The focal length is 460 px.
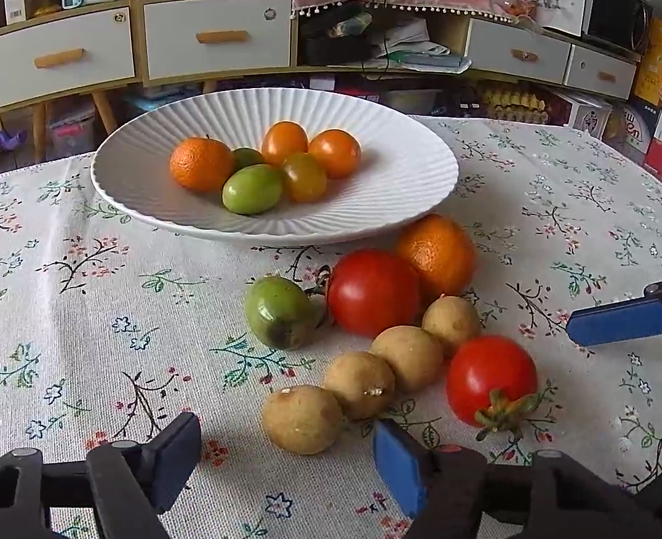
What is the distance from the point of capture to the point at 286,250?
0.24 meters

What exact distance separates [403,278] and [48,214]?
22.6 centimetres

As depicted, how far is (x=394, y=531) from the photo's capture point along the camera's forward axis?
13.0cm

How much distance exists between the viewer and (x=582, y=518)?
0.202ft

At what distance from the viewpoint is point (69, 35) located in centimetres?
82.4

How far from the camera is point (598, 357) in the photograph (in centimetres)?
20.3

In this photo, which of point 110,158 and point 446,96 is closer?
point 110,158

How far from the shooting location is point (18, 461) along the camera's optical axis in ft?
0.24

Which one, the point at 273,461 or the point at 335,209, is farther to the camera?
the point at 335,209

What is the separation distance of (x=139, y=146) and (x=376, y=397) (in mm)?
210

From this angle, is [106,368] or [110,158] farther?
[110,158]

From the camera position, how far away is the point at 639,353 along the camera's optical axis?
20.8 cm

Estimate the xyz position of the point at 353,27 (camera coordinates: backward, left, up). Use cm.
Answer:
(-106.1, -6.9, 62.1)

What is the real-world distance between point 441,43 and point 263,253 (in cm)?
129.4

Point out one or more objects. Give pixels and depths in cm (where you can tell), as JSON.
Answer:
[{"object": "wide white ribbed ceramic plate", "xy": [362, 211]}, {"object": "large orange mandarin", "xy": [434, 255], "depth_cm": 20.1}, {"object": "green tomato", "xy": [281, 313], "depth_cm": 17.8}]

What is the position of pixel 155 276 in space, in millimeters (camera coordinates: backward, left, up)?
(-215, 86, -3)

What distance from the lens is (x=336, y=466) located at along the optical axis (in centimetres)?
14.8

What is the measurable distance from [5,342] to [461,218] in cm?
27.4
